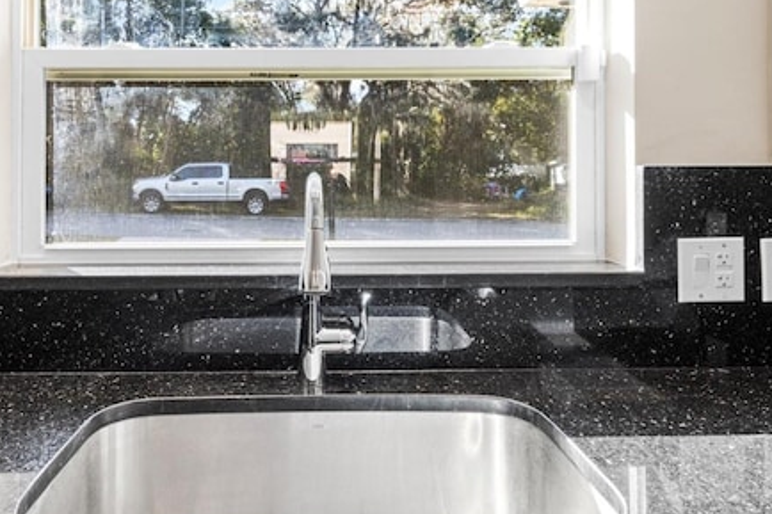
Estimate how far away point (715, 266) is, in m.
1.398
